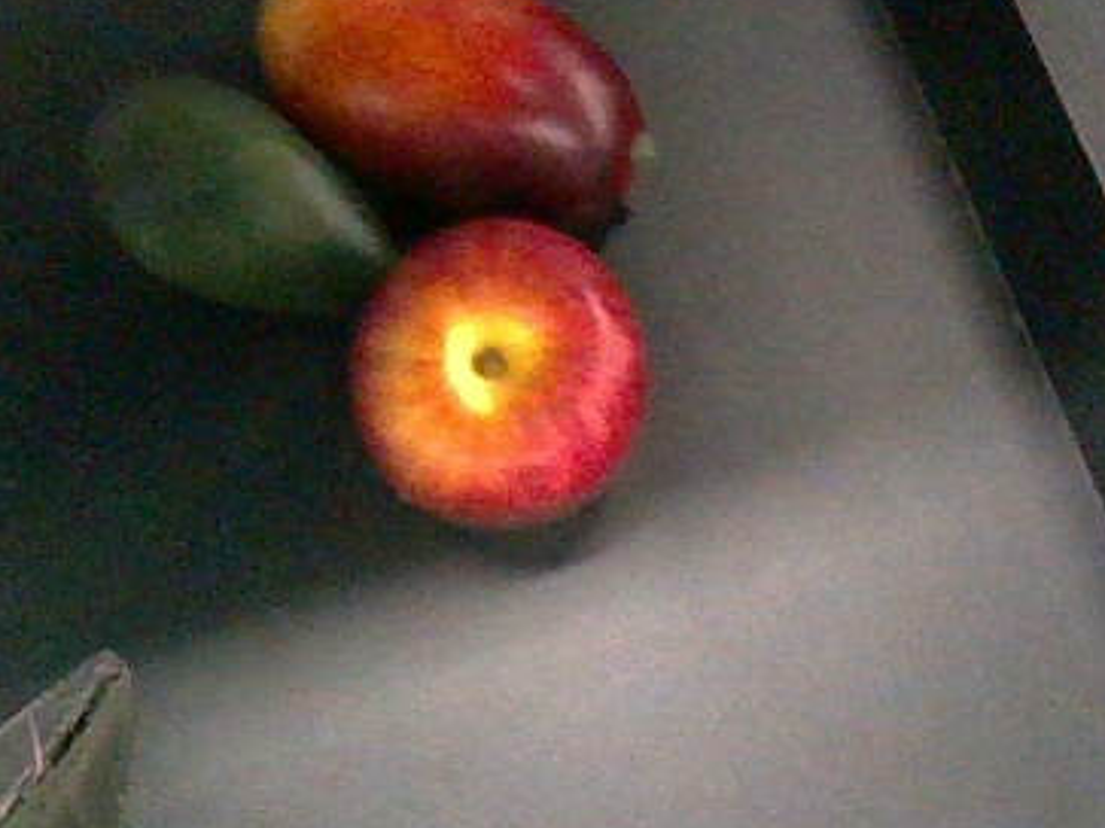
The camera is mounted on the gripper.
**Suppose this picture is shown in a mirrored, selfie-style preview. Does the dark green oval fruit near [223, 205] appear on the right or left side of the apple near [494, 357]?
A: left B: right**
B

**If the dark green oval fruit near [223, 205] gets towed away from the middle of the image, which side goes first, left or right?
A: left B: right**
A

